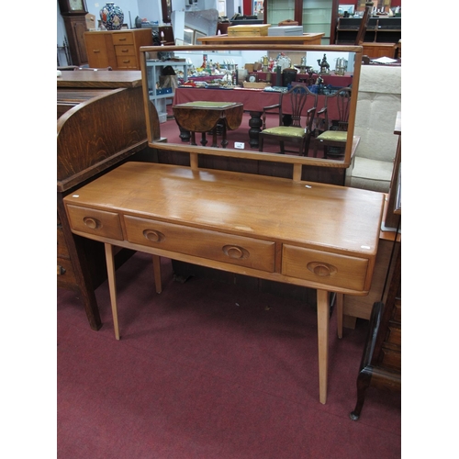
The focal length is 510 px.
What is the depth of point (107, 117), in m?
2.002
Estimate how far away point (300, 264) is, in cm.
158.1
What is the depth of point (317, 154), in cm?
182.0
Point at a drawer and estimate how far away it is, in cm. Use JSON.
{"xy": [201, 243], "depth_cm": 168.4}
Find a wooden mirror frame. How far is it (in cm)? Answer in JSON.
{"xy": [246, 152], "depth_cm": 189.8}
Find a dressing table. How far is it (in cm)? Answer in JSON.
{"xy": [237, 220], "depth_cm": 165.0}
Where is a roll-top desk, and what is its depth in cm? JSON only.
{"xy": [88, 159], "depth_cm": 195.6}
